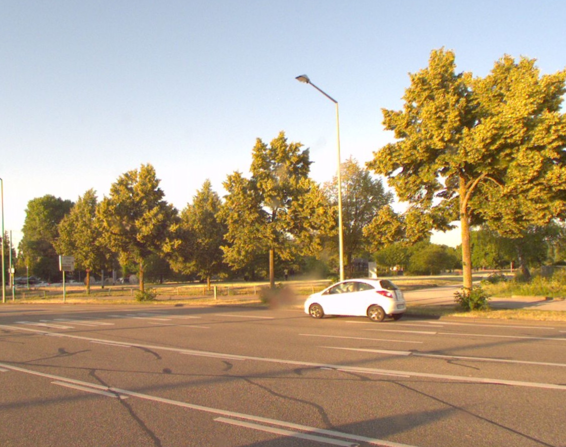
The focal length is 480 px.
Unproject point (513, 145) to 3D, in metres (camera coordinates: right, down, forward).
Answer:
(7.47, -2.51, 19.44)

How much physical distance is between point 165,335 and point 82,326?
13.9 feet

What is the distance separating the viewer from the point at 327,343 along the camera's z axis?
1156 cm

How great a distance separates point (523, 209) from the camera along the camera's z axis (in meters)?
19.7

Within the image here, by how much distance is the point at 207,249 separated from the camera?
129ft

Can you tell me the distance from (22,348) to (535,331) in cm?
1347

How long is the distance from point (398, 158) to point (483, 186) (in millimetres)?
3670

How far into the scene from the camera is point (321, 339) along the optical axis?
39.9 ft

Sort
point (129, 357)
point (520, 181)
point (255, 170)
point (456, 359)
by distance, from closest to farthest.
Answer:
point (129, 357), point (456, 359), point (520, 181), point (255, 170)

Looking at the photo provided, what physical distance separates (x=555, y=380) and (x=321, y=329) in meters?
7.19

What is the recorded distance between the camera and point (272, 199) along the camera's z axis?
26.1 m

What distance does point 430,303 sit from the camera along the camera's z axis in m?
24.8

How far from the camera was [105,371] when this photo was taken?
7.32m

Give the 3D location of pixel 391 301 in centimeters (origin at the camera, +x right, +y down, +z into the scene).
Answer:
(338, 264, 1740)

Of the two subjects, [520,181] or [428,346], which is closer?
[428,346]

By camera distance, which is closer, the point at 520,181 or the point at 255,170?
the point at 520,181

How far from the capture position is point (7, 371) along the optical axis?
6.96m

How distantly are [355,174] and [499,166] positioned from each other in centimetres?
1524

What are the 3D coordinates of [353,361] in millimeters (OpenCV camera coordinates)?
(1163, 2464, 9046)

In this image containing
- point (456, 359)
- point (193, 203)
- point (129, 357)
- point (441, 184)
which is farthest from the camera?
point (193, 203)

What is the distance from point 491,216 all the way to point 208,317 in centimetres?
1103

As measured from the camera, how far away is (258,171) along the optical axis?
26.5 m

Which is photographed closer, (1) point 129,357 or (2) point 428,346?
(1) point 129,357
